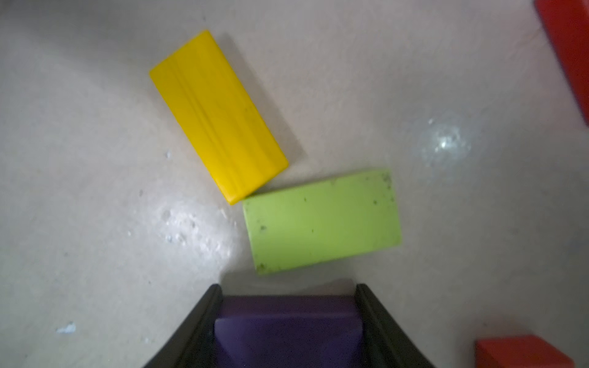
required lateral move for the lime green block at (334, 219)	right
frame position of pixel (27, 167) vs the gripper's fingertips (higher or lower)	higher
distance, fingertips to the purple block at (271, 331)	0.7 inches
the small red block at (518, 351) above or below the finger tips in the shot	below
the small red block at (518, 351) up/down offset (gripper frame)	down 0.7 inches
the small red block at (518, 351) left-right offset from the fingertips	right 4.1 inches
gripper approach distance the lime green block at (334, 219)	0.2 inches
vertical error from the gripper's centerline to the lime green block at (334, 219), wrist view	up 1.5 inches
